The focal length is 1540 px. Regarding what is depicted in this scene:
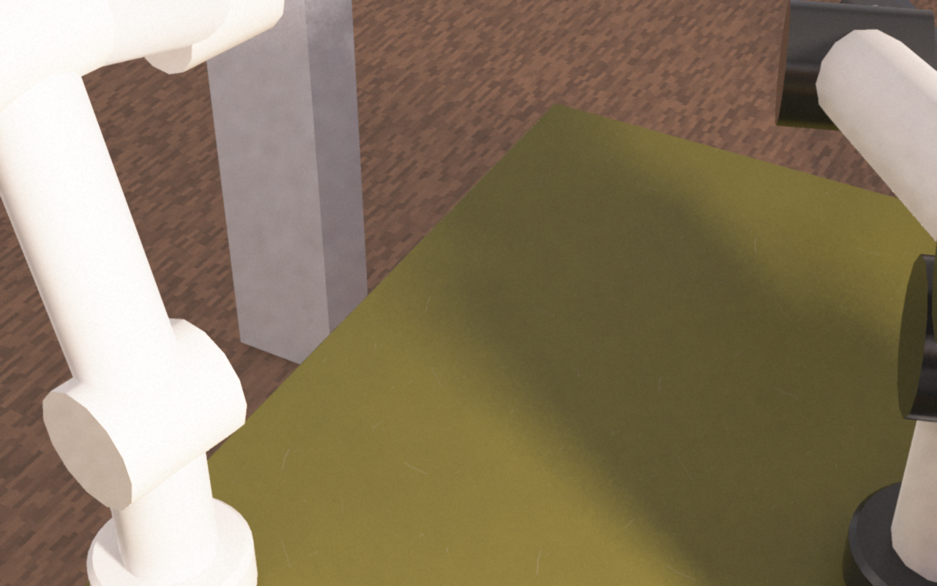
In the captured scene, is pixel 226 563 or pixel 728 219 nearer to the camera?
pixel 226 563

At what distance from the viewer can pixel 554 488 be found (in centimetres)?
99.8

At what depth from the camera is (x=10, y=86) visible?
0.72 metres

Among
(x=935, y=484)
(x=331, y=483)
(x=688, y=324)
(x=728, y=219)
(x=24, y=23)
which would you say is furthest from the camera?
(x=728, y=219)

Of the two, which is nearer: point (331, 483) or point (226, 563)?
point (226, 563)

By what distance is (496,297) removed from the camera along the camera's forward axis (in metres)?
1.16

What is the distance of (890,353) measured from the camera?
1.10 m

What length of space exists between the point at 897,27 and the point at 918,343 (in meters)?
0.32

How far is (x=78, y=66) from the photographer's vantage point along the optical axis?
2.468 feet

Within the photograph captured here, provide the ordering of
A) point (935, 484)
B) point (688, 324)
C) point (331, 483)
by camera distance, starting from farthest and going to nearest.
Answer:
point (688, 324) → point (331, 483) → point (935, 484)

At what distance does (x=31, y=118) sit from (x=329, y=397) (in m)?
0.38

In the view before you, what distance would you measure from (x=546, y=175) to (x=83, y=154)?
58.5cm

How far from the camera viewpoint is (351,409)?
105.8cm

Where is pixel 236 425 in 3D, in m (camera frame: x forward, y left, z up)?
(0.856, 0.129, -0.074)

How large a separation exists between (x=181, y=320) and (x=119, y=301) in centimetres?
6.6

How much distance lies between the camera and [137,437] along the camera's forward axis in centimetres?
80.1

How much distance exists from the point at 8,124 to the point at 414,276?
0.48 m

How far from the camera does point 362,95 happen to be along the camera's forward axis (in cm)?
284.7

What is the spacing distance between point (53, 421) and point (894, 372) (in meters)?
0.58

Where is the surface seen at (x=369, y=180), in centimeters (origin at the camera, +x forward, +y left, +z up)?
(262.6, 16.9, 19.2)

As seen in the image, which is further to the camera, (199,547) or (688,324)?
(688,324)

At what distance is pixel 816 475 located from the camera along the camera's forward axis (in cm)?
100.7

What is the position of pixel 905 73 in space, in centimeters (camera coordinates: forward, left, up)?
(92.9, -26.4, 13.2)
